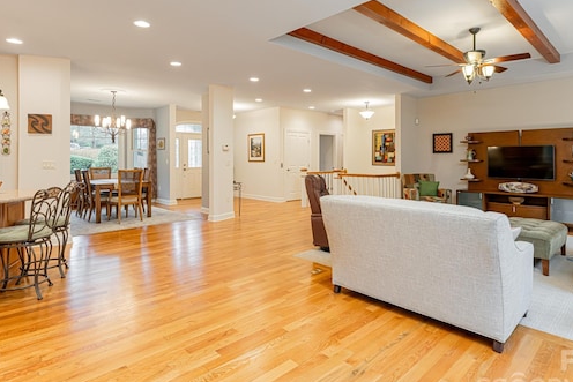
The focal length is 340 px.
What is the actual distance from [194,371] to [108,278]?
204 cm

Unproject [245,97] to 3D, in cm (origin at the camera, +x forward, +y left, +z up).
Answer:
(800, 94, 220)

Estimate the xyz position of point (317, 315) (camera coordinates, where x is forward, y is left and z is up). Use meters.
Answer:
(2.78, -0.25, -0.99)

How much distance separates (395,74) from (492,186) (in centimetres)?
291

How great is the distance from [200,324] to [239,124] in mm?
8687

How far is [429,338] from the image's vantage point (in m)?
2.38

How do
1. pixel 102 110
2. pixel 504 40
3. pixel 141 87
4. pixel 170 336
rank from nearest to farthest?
pixel 170 336, pixel 504 40, pixel 141 87, pixel 102 110

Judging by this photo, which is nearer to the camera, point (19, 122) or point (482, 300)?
point (482, 300)

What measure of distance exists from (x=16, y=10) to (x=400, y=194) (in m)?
6.55

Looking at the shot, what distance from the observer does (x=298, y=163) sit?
9.88 m

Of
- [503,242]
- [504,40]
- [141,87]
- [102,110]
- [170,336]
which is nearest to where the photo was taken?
[503,242]

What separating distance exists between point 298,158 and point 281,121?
3.94ft

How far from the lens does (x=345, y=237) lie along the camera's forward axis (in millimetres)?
2904

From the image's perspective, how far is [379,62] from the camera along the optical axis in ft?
18.3

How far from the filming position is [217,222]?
6701 millimetres

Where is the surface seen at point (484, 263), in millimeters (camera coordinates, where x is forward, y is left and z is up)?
(2088, -1240, -452)

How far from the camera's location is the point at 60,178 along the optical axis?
511 centimetres

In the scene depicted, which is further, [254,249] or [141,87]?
[141,87]

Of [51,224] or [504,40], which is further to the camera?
[504,40]

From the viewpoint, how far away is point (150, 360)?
2.24 m

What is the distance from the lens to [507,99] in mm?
6229

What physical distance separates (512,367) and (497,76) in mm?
5443

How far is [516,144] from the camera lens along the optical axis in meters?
6.10
